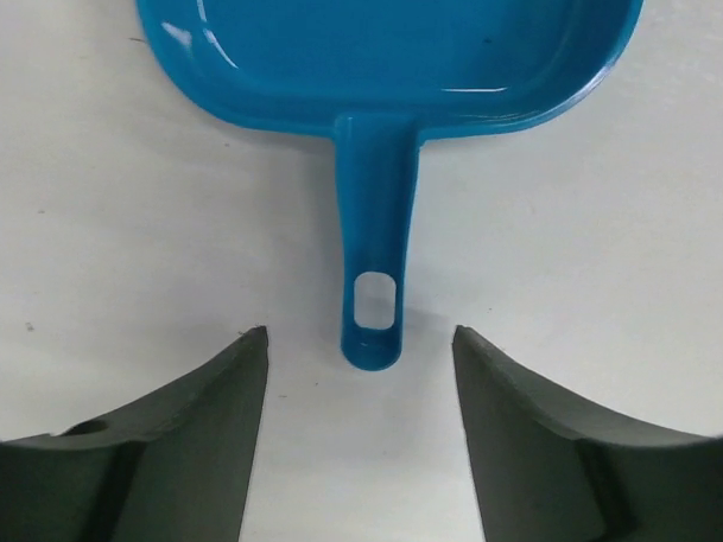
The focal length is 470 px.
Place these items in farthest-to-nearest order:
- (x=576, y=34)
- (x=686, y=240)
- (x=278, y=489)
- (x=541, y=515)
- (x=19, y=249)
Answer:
1. (x=278, y=489)
2. (x=19, y=249)
3. (x=686, y=240)
4. (x=576, y=34)
5. (x=541, y=515)

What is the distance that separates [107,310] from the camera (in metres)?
0.177

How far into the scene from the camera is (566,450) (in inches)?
2.45

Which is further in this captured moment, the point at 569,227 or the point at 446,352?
the point at 446,352

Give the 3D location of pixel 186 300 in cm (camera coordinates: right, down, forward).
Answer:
(-6.5, 1.1, 17.2)

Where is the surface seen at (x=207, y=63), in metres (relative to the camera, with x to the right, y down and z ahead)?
(-0.045, -0.061, 0.136)

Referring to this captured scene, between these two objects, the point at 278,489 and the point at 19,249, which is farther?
the point at 278,489

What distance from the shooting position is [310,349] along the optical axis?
0.577 ft

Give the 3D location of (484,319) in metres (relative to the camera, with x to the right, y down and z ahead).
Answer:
(0.044, 0.017, 0.164)

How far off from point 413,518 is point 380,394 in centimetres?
7.2

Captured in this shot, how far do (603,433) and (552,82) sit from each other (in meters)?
0.101

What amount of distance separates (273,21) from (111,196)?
80mm

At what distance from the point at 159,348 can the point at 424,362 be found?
0.103 meters

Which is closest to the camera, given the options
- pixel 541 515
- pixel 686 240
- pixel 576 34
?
pixel 541 515

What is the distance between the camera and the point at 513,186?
14.5 cm

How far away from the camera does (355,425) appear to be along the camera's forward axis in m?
0.189

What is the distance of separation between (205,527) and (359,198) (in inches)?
3.62

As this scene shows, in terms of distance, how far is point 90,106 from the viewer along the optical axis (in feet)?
0.482

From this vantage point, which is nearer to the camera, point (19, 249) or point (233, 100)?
point (233, 100)

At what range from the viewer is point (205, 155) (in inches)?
5.92

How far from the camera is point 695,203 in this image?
14.2 centimetres

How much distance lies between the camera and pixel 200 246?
0.535ft

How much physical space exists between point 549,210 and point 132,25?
13.9 cm
